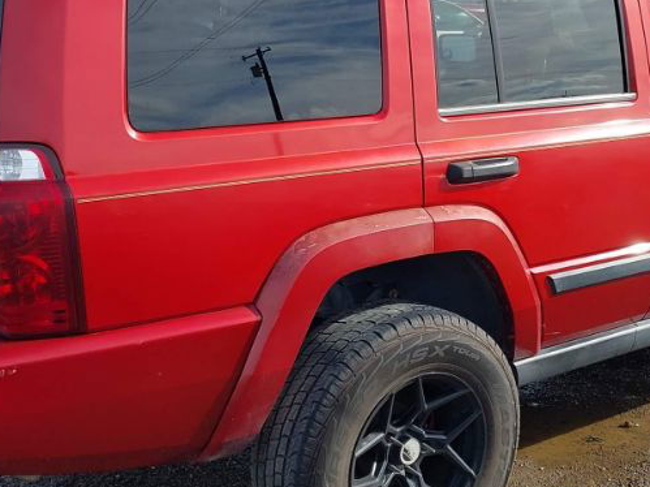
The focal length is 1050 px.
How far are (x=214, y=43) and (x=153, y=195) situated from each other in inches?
17.1

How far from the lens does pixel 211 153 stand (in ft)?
8.77

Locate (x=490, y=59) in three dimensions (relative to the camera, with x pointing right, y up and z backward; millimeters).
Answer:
(510, 569, -3207)

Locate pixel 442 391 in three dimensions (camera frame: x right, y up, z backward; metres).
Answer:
(0.35, -0.44, -3.15)

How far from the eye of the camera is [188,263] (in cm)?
265

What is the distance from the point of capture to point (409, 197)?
297 cm

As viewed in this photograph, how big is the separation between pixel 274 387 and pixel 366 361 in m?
0.26

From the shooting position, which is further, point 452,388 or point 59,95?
point 452,388

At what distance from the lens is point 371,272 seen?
3150 mm

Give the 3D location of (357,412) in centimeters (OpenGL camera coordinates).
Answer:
(9, -46, -286)

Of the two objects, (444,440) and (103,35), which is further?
(444,440)

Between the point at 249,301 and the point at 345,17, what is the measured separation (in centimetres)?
83

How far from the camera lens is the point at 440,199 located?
9.95 feet

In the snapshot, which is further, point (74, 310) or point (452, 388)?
point (452, 388)

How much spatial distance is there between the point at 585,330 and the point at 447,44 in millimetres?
1137

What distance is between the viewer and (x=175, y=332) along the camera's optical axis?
264 cm

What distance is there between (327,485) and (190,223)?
0.80 m

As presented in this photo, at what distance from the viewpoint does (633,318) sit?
3719mm

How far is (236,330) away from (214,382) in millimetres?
149

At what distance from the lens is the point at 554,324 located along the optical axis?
3.45 metres

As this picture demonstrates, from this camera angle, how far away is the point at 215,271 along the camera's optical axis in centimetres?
269
